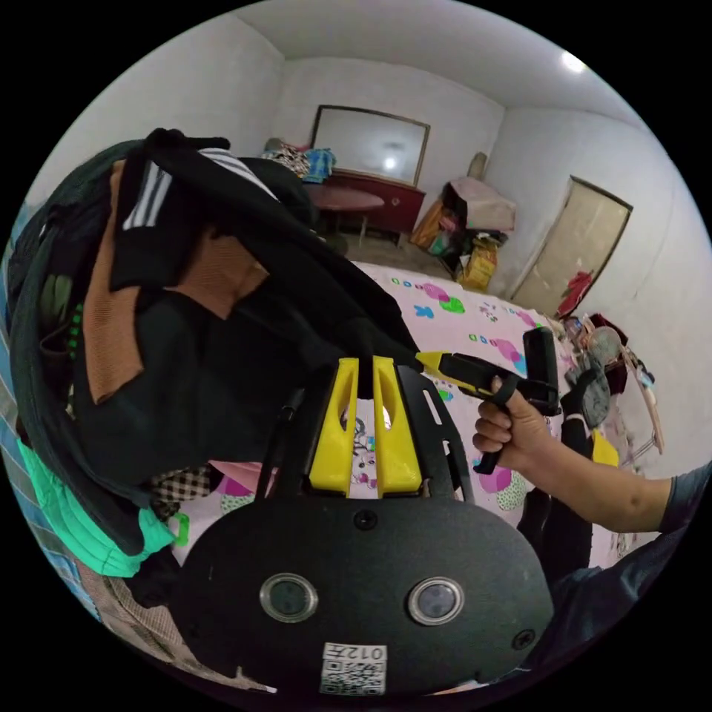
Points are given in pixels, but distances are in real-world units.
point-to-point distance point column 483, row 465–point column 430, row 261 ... 9.5 ft
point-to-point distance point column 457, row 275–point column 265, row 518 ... 9.2 ft
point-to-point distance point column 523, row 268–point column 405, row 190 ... 5.4 ft
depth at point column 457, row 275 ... 7.5 ft
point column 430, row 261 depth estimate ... 8.4 ft
